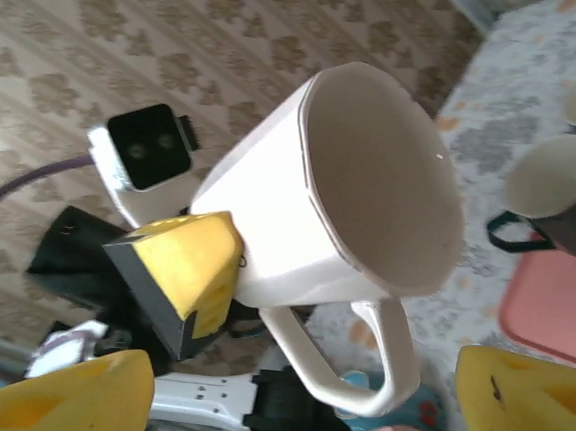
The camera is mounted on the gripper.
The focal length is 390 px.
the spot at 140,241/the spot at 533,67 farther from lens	The spot at 533,67
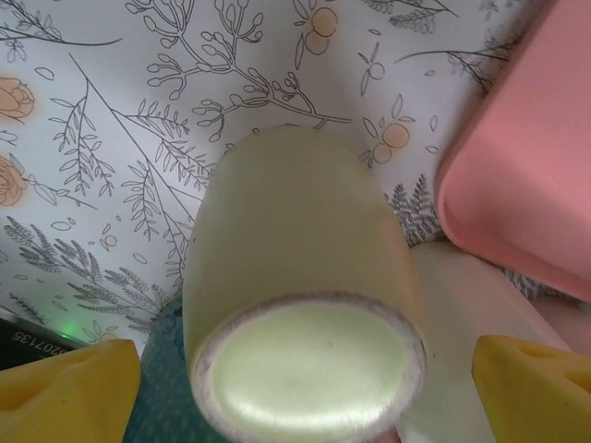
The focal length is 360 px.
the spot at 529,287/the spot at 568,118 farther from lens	The spot at 529,287
